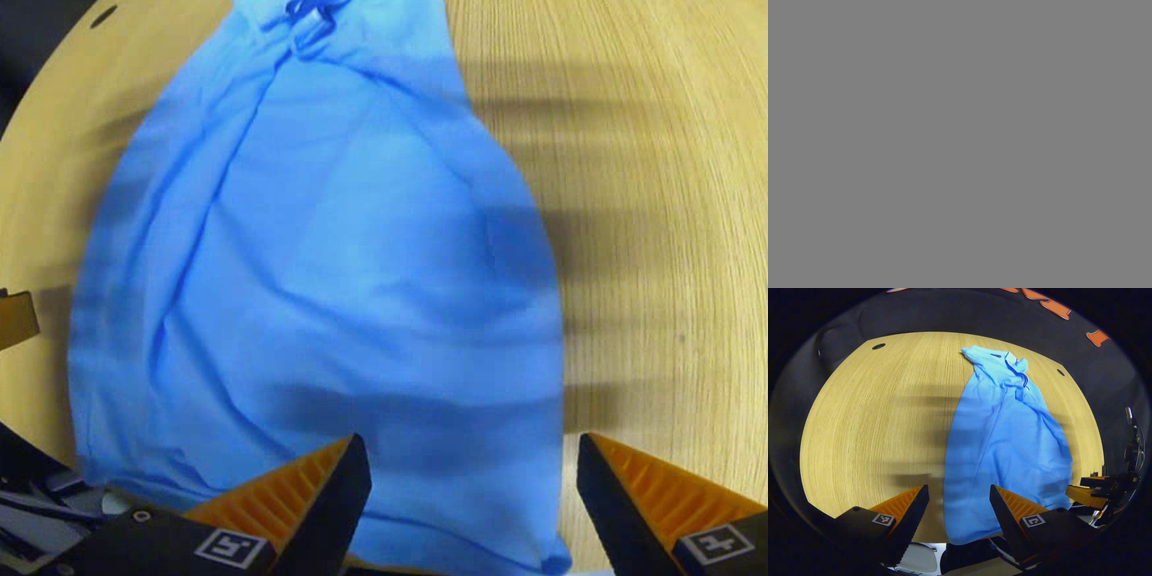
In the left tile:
Of the surface at [572, 190] and the surface at [434, 10], is the latter farther from the camera? Answer yes or no. -> Yes.
Is the shirt at pixel [320, 269] less than 300 mm away from where the picture was taken? Answer yes or no. -> Yes.
distance camera the surface at [587, 344]
Give it in millimetres. -> Approx. 160 mm.
Depth of the wooden table at pixel [740, 203] from the viewer in millimetres? -> Approx. 147 mm.
Along the viewing direction, how far away is the surface at [327, 340] in millimetres? -> Approx. 184 mm.
how far apart the surface at [572, 190] and the shirt at pixel [320, 269]
Give it in millimetres. -> Approx. 123 mm.
Need depth of the surface at [756, 132] from the camera. Give it in millimetres. -> Approx. 149 mm.
Say the depth of the surface at [350, 210]. Give it in millimetres. -> Approx. 194 mm.
